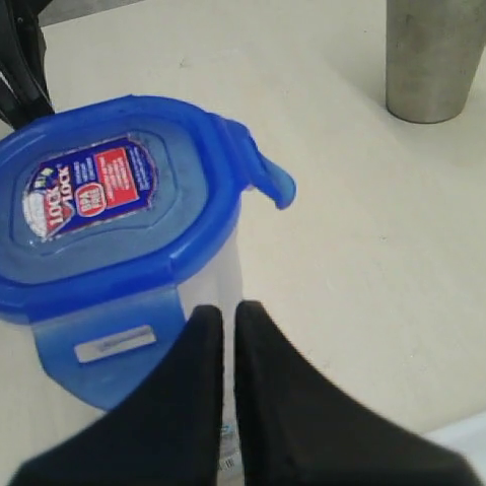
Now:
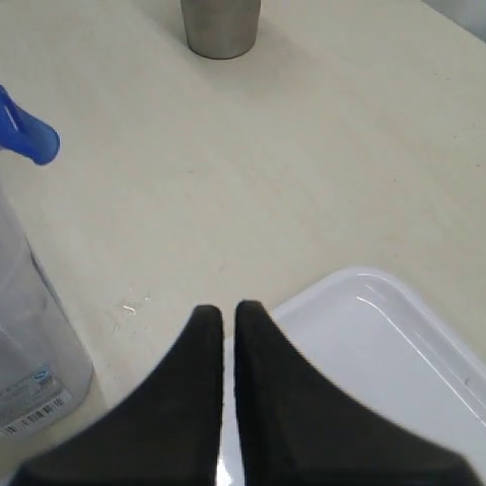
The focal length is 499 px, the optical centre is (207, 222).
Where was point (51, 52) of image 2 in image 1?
[247, 108]
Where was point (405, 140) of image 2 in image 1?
out of view
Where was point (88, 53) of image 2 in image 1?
[282, 111]
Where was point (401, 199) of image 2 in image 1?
out of view
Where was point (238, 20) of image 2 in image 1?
[450, 84]
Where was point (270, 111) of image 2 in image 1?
[479, 181]
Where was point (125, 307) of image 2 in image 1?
hidden
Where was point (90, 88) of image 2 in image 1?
[281, 144]
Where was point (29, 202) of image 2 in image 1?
hidden
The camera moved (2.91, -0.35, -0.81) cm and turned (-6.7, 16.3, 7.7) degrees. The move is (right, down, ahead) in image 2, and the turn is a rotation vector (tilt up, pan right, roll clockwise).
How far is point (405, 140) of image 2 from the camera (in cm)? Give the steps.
Same point in image 1: out of view, so can't triangulate
Depth ≈ 39.9 cm
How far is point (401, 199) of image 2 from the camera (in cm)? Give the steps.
Same point in image 1: out of view, so can't triangulate
Depth ≈ 36.3 cm
